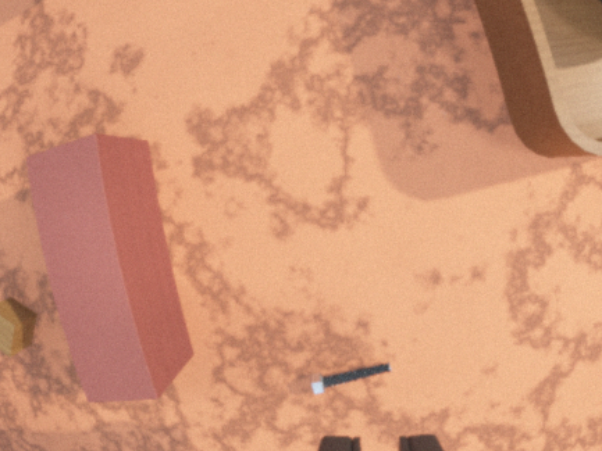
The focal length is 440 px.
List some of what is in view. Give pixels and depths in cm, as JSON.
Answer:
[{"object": "block", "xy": [110, 265], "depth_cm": 15.4}, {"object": "bolt", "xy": [346, 376], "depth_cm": 19.2}]

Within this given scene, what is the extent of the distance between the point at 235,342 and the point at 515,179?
5.85 inches

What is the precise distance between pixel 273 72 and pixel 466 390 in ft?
0.570

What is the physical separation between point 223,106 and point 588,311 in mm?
200

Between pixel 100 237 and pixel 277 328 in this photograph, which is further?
pixel 277 328

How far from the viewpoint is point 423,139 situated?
183 millimetres

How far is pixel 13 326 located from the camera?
0.632ft

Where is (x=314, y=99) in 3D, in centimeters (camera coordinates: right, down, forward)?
(0.5, -5.4, 18.6)

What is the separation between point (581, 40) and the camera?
0.546 ft

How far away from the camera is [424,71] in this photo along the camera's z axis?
180 millimetres

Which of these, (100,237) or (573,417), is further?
(573,417)

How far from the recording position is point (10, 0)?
19.5 centimetres

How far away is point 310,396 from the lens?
202 millimetres

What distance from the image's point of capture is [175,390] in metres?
0.209

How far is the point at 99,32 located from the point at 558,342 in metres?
0.274

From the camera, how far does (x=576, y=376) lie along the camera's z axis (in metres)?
0.187

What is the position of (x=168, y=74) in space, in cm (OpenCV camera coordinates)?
(-6.1, -7.0, 19.1)
